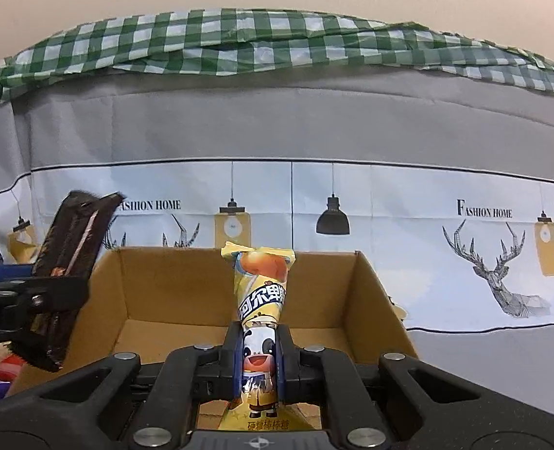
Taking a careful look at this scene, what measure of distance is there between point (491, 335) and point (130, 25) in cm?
80.5

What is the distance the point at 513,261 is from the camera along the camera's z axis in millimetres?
578

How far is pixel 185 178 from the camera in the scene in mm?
601

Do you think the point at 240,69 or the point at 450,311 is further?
the point at 240,69

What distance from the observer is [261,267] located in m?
0.157

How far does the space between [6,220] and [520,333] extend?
2.812 ft

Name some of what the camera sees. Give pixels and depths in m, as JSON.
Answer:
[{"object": "green checked cloth", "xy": [264, 38], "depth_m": 0.570}, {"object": "yellow lollipop packet", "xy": [261, 290], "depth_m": 0.146}]

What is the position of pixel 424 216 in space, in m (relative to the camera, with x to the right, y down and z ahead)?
(0.261, -0.018, 0.605)

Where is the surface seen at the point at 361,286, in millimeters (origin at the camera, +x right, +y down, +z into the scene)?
(89, 64, 372)

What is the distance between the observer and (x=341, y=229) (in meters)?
0.602

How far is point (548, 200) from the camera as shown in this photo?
606mm

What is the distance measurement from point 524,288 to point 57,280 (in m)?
0.684

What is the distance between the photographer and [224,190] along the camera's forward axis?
1.971ft

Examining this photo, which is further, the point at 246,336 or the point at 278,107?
the point at 278,107

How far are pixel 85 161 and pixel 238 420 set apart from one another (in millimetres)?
609

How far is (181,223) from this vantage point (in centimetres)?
60.9

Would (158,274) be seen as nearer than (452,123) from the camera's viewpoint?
Yes

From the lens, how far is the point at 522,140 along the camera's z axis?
24.00 inches
